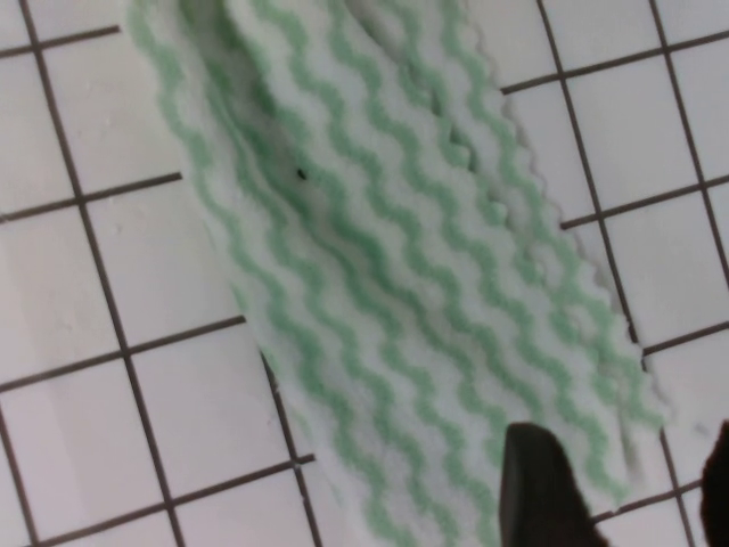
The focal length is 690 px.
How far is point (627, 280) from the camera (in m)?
0.235
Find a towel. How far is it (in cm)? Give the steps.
Pixel: (387, 250)
Edges: (247, 317), (532, 172)
Apparent span = √((532 - 247)² + (317 - 172)²) = 320 px
Real span ≈ 10.5 cm
Depth = focal length · real span / apparent span = 690 · 10.5 / 320 = 22.6 cm
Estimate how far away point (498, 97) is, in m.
0.229
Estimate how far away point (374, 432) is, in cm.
21.9
